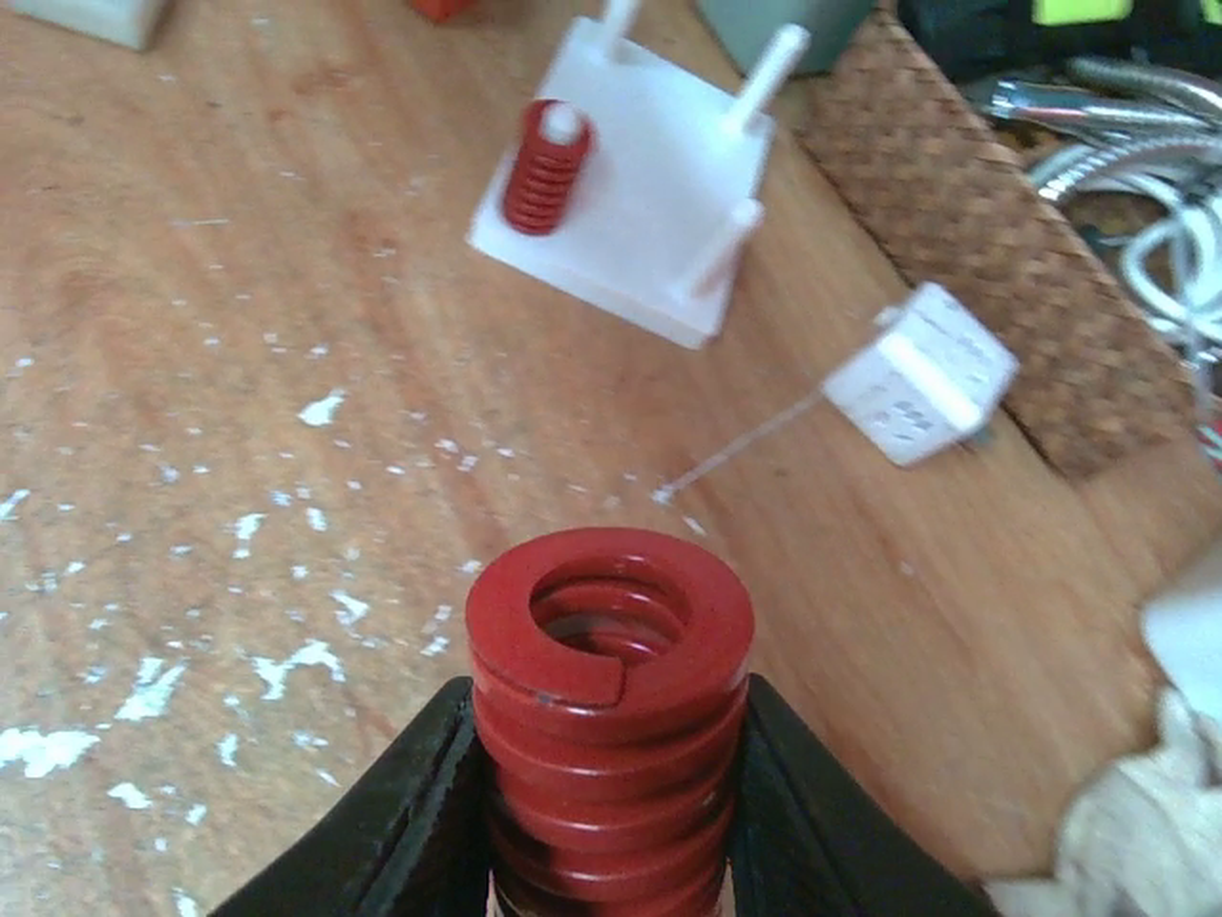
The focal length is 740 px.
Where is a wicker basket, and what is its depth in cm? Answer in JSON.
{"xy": [974, 230], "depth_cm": 37.0}
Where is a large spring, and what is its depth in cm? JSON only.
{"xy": [608, 717], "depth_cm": 6.5}
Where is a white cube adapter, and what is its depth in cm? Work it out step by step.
Position in the image: (930, 373)
Endpoints: (868, 438), (979, 322)
Span in the image = sqrt((979 - 868)**2 + (438 - 322)**2) = 161 px
Real span ~ 7.2 cm
Depth = focal length * real span / span in the image = 740 * 7.2 / 161 = 33.1 cm
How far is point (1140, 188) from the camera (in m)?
0.37
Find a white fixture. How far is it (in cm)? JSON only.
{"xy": [631, 182], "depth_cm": 36.1}
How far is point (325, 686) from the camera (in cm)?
25.0
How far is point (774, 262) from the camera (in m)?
0.40
